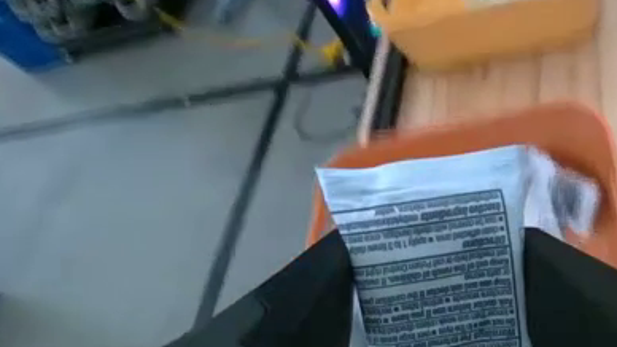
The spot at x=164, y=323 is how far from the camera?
about 5.7 feet
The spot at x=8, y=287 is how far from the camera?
about 7.7 feet
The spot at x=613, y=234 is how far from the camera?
about 1.0 feet
